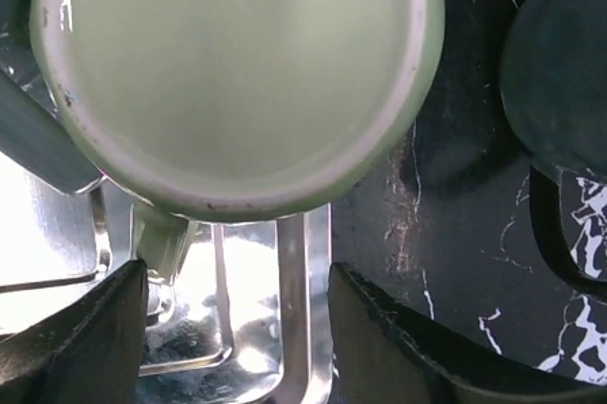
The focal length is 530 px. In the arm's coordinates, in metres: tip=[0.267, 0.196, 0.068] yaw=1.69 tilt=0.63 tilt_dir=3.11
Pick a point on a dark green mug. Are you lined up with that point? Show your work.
Dark green mug: at (598, 79)
Where the gripper would land if lowered vertically: (222, 219)
Gap right in the picture ≈ 0.105 m
Gap up in the picture ≈ 0.053 m
Picture right, in the arm's axes = (cos(yaw), sin(yaw)) = (cos(1.69), sin(1.69)) = (-0.119, 0.993)
Picture up, in the arm's axes = (-sin(yaw), cos(yaw)) = (-0.993, -0.119)
Move = gap right * picture right + gap up * picture up = 0.105 * (-0.119, 0.993) + 0.053 * (-0.993, -0.119) = (-0.065, 0.098) m
Goal = tip + move = (0.267, 0.196) + (-0.065, 0.098) = (0.202, 0.294) m
Distance to move = sqrt((-0.065)^2 + 0.098^2) = 0.118 m
Lined up (within 0.02 m)? 0.118 >= 0.02, so no
